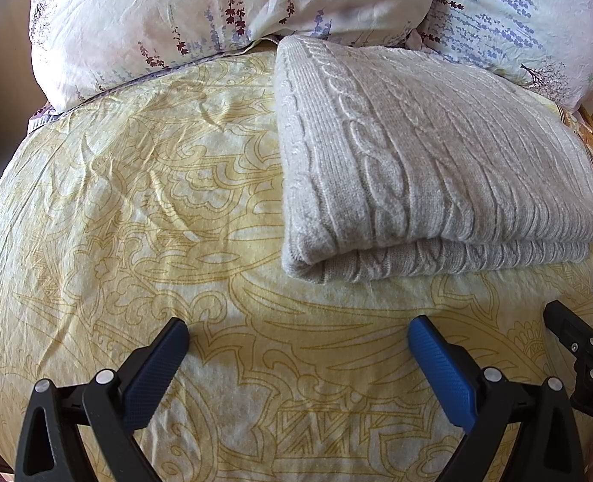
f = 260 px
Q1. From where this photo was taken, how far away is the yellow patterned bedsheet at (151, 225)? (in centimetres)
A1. 13.8 centimetres.

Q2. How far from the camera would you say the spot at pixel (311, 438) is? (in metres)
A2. It's about 0.089 metres away.

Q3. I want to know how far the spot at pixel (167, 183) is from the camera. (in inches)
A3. Somewhere near 6.0 inches.

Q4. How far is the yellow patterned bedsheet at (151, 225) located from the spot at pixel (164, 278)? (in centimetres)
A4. ~3.7 centimetres

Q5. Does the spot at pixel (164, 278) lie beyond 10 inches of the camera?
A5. No.

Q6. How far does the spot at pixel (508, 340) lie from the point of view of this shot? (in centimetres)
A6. Looks like 10.7 centimetres.

